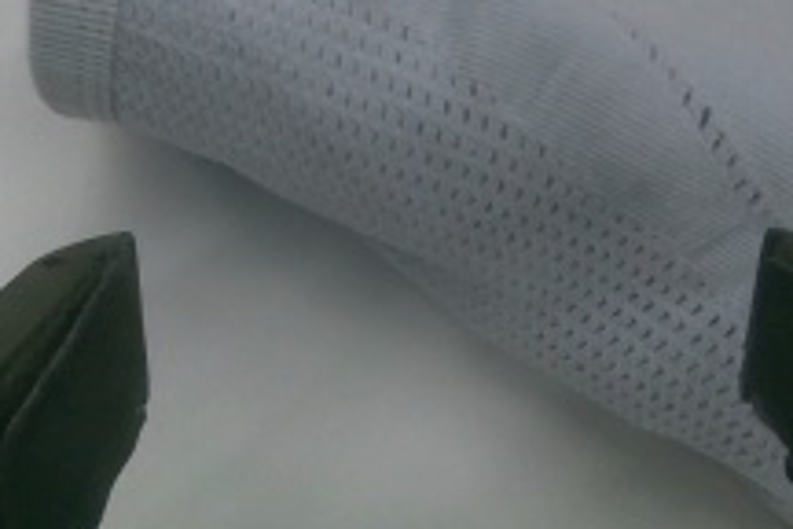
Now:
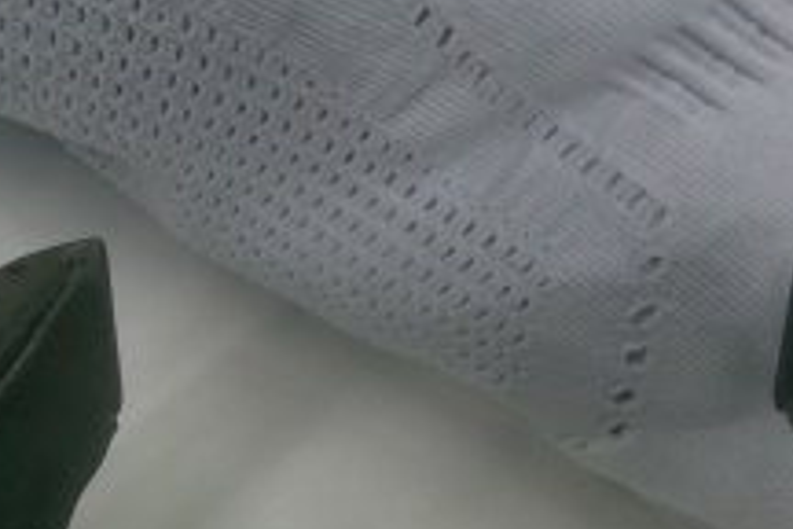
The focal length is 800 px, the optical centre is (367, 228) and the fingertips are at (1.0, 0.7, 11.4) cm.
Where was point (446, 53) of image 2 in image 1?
[751, 211]
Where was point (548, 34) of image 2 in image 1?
out of view
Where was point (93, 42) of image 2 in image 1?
[469, 191]
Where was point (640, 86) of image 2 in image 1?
out of view
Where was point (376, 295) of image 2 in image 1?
[660, 390]
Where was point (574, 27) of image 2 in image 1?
out of view
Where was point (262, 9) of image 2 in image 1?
[615, 176]
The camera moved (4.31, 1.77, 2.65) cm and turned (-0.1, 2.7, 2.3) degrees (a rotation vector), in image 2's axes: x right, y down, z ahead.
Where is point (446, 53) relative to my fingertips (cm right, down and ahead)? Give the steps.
Same point in image 1: (751, 211)
Lens distortion: small
With the camera's turn undone = (751, 211) rotated by (0.1, -2.7, -2.3) degrees = (705, 196)
Shift in x = 705 − 446 = 259 px
Pixels from centre = 705 − 367 = 338 px
Depth = (focal length × move right − pixels from centre × move ahead) / shift = (800 × 4.31 − 338 × 2.65) / 259 = (3448 − 895.7) / 259 = 2552.3 / 259 = 9.9 cm
Right of the camera = (x − centre x) × depth / focal length = (446 − 367) × 9.9 / 800 = 1.0 cm
Down from the camera = (y − centre y) × depth / focal length = (53 − 228) × 9.9 / 800 = -2.2 cm
From the fingertips = (right, down, depth) − fingertips = (1.0, -2.2, 9.9) − (1.0, 0.7, 11.4) = (0.0, -2.9, -1.5) cm
Is that point where the fingertips would close? no
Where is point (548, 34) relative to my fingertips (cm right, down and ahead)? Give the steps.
Same point in image 1: out of view, so can't triangulate
Depth by eye ≈ 10.2 cm
Right of the camera = (x − centre x) × depth / focal length = (548 − 367) × 10.2 / 800 = 2.3 cm
Down from the camera = (y − centre y) × depth / focal length = (34 − 228) × 10.2 / 800 = -2.5 cm
From the fingertips = (right, down, depth) − fingertips = (2.3, -2.5, 10.2) − (1.0, 0.7, 11.4) = (1.3, -3.2, -1.2) cm
Is that point where the fingertips would close? no
